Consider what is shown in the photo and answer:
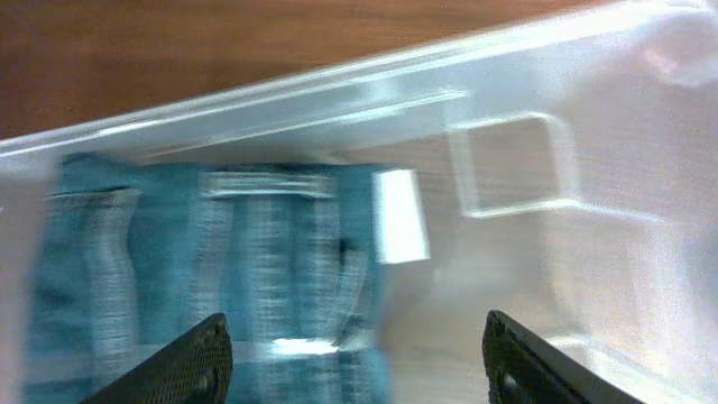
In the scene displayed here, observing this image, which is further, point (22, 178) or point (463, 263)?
point (22, 178)

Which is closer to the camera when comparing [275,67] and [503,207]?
[503,207]

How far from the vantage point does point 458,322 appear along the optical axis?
28.7 centimetres

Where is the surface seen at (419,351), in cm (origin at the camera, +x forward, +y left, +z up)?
(29.2, -4.7, -12.0)

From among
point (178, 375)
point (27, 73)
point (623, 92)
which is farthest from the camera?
point (27, 73)

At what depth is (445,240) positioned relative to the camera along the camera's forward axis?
0.287 metres

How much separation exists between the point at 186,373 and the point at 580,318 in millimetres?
289

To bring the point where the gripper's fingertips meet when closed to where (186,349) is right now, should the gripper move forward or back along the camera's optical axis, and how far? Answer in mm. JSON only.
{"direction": "back", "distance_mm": 22}

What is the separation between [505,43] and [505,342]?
0.856 ft

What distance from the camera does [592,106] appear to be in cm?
27.0

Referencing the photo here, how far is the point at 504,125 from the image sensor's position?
0.914 feet

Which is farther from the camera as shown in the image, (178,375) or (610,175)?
(610,175)

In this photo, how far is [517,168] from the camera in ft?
0.910

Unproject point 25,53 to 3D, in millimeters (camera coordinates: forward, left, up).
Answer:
(344, 319, 143)

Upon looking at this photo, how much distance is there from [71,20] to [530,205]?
17.24 inches

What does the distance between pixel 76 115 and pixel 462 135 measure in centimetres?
35.0

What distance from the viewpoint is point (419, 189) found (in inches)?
11.36

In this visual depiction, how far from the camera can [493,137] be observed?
0.919ft

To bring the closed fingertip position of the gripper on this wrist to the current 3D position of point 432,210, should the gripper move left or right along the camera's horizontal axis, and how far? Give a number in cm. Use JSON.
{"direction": "right", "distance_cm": 5.8}

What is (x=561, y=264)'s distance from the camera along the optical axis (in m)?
0.274

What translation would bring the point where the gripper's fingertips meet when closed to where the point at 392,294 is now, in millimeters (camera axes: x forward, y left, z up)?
(199, -27, -40)

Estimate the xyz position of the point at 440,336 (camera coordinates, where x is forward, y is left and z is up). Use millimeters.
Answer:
(290, -64, -106)

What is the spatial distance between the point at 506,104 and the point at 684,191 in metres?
0.141

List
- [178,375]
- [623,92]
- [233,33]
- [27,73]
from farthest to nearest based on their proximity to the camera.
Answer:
1. [27,73]
2. [233,33]
3. [623,92]
4. [178,375]

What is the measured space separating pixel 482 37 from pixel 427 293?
0.670 feet

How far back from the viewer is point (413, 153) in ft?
0.949

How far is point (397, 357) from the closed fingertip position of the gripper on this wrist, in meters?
0.222
